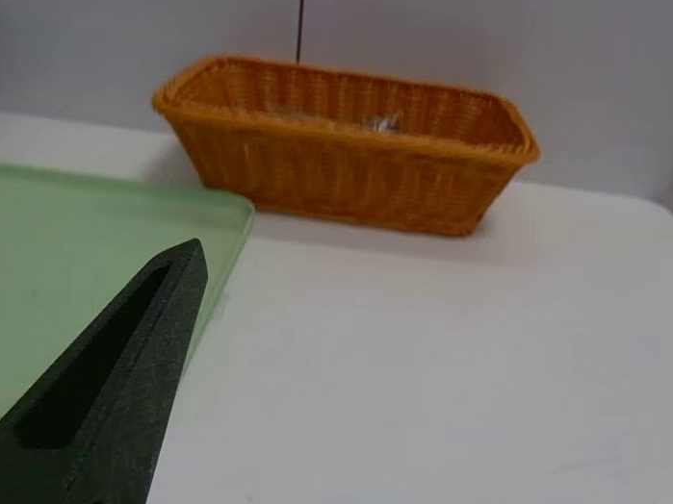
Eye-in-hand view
camera depth of the orange-tan basket at <270, 119>: 44.2 centimetres.
the orange-tan basket at <270, 119> longest dimension: 25.6 centimetres.
